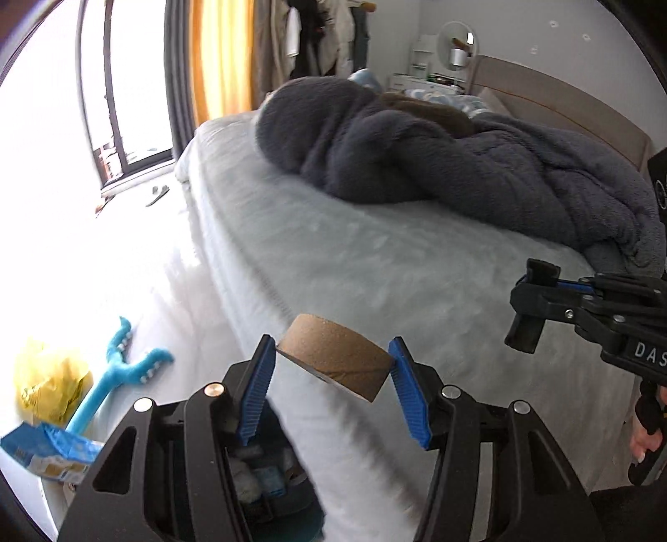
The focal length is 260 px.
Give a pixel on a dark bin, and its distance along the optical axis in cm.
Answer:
[267,484], 38.2 cm

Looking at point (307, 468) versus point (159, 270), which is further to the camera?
point (159, 270)

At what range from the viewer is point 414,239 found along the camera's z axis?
272 mm

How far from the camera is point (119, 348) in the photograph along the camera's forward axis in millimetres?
563

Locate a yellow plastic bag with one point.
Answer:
(50, 384)

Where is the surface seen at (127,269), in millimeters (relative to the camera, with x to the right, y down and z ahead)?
(-868, -30, 837)

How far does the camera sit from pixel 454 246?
27.5 cm

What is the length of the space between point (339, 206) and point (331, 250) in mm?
92

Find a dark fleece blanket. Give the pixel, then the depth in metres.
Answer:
(459, 159), 0.281 metres

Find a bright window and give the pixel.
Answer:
[125, 104]

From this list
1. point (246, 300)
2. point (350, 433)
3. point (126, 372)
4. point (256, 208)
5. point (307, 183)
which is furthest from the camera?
point (126, 372)

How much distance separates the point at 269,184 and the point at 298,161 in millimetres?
56

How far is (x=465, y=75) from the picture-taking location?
1.441 metres

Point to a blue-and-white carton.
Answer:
(50, 455)

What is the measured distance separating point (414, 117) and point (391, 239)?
0.163 m

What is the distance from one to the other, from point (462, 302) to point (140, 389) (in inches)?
30.26

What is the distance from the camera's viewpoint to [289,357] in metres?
0.104

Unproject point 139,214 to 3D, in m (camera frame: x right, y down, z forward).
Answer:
(-1.112, -0.360, 1.149)

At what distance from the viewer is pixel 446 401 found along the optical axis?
0.070 metres

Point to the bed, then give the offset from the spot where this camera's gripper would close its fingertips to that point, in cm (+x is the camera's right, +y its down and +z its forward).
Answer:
(334, 259), offset (0.3, -5.1, 10.6)

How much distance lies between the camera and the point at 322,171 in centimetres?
32.1

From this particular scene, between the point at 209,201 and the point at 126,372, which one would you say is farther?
the point at 126,372

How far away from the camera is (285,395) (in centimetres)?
19.5
